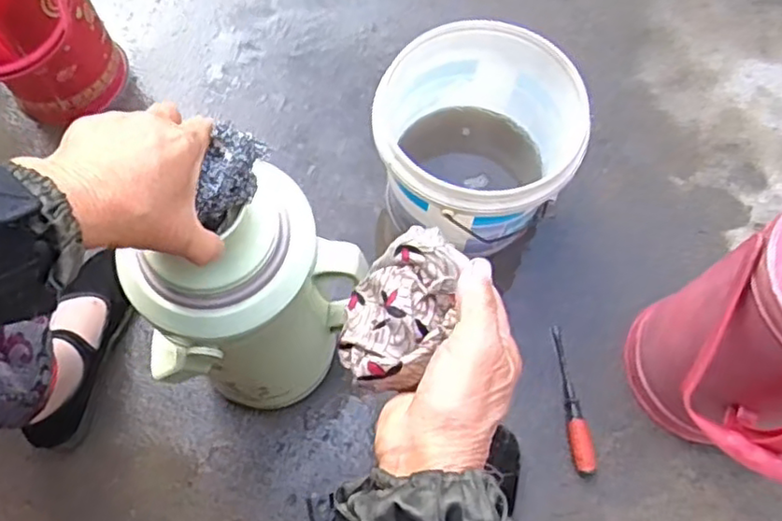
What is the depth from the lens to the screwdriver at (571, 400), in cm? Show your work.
Edge pixels: (556, 326), (586, 476)
True span across the view ≈ 17.0 cm
Apparent span = √((586 − 556)² + (476 − 326)²) = 153 px
Focal length ≈ 650 px
Depth = focal length × true span / apparent span = 650 × 17.0 / 153 = 72.2 cm
